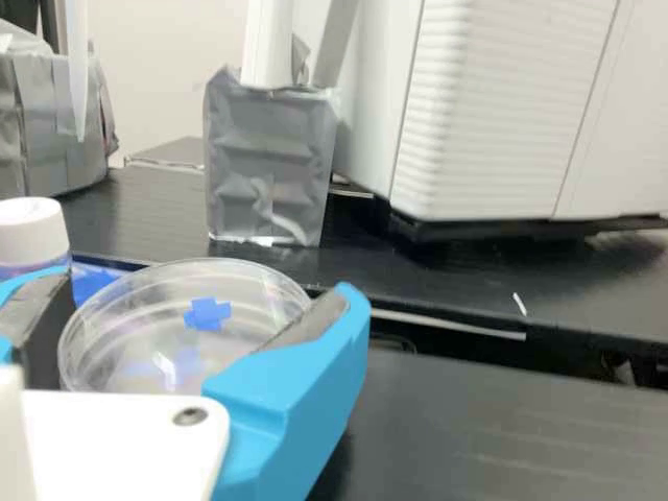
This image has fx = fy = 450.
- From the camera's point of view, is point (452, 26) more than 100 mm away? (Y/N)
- Y.
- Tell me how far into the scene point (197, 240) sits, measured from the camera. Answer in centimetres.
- 34.9 cm.
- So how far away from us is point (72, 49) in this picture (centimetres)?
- 32.2 cm.
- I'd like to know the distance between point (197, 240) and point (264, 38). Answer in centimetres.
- 15.3 cm.
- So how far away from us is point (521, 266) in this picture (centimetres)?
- 35.6 cm.
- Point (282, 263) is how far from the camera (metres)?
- 0.323 m.
